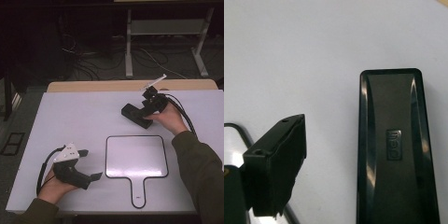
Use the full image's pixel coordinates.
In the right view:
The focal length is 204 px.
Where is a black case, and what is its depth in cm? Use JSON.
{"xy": [396, 154], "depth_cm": 13.1}
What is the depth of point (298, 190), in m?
0.156
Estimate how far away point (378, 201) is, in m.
0.121
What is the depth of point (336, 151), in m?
0.165
